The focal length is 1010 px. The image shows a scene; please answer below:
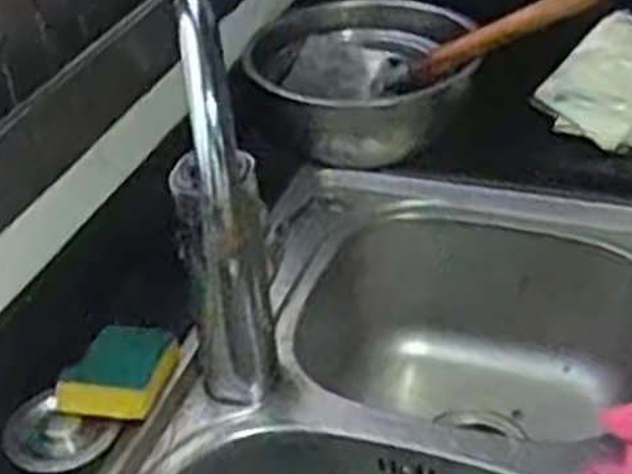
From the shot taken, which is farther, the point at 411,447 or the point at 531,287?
the point at 531,287

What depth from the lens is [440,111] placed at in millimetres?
1053

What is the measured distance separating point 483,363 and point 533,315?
7.8 centimetres

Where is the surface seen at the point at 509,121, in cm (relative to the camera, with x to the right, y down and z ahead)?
(20.2, -12.0, 105.3)

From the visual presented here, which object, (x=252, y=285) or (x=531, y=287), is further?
(x=531, y=287)

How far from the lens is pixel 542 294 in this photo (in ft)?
3.265

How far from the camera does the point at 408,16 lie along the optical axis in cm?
112.4

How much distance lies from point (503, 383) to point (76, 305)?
43.5 centimetres

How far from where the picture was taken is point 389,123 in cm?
98.5

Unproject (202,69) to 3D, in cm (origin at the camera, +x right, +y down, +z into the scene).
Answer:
(-5.9, -8.6, 51.9)

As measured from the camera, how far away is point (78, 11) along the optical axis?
2.954ft

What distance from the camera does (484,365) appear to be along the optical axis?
1.045 m

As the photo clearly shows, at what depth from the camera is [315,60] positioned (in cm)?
115.0

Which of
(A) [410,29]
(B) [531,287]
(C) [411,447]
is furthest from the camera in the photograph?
(A) [410,29]

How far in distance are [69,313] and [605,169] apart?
1.840 ft

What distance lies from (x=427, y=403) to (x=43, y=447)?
0.449 meters

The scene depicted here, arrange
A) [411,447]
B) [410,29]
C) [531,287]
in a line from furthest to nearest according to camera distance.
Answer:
[410,29], [531,287], [411,447]

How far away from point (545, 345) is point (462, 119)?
0.810 feet

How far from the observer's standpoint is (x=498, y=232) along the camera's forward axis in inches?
39.15

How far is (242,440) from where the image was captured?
0.798m

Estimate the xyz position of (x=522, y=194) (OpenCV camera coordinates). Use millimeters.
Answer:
(201, -41, 988)

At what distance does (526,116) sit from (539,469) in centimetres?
42.4
